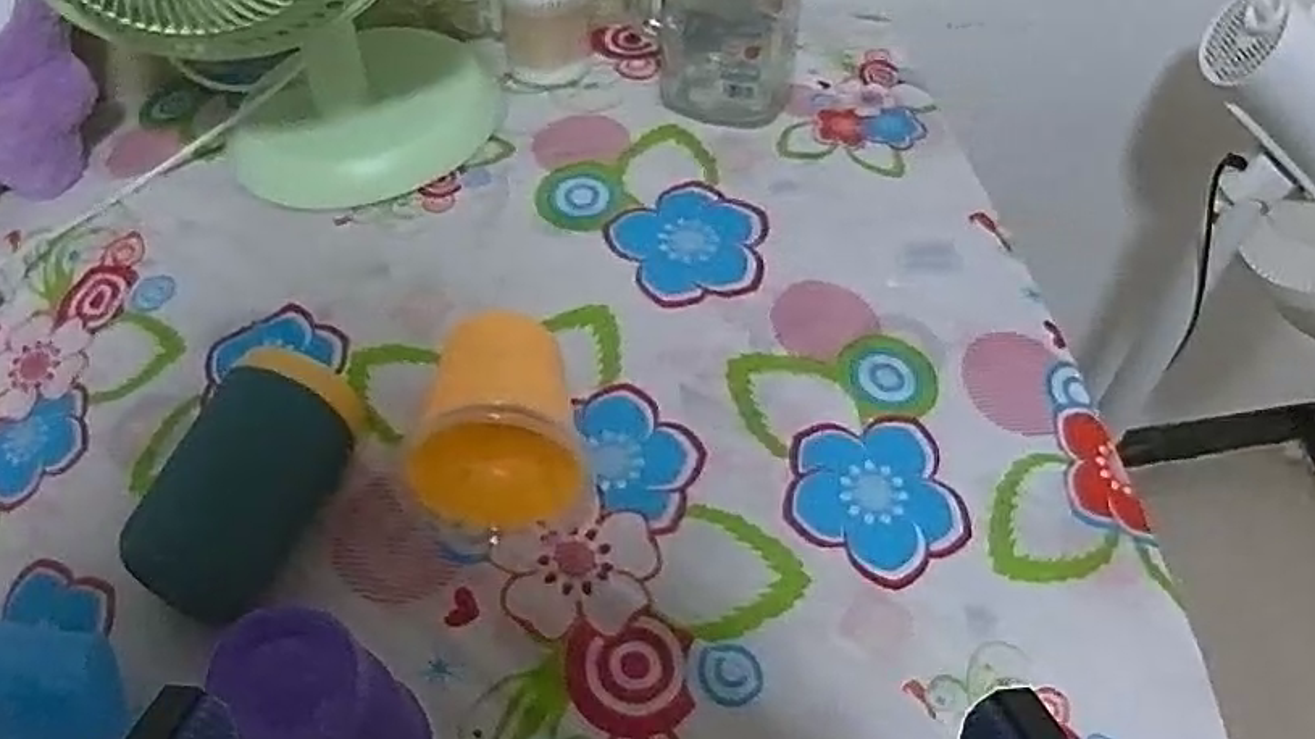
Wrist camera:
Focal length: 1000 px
- Which direction, left or right from the camera's perspective, does the orange cup @ column 491, row 450 travel if someone pushes it directly toward the purple plush toy?
= left
- Suppose someone stood far beyond both objects, looking straight back toward the camera. Which would be farther from them, the purple cup @ column 329, row 726 or the purple plush toy?
= the purple cup
- Which direction, left or right, would the purple cup @ column 329, row 726 need to go to end up on the other side of the purple plush toy as seen by the camera?
= left
- If we cropped this photo down to only its right half, would the purple cup @ column 329, row 726 still be in it?
= no
- If the photo were rotated 90 degrees clockwise, which would be further right: the orange cup @ column 491, row 450 or the purple plush toy?
= the purple plush toy
- Which of the purple plush toy or the purple cup @ column 329, row 726 survives longer if the picture is cropped downward from its top?
= the purple cup
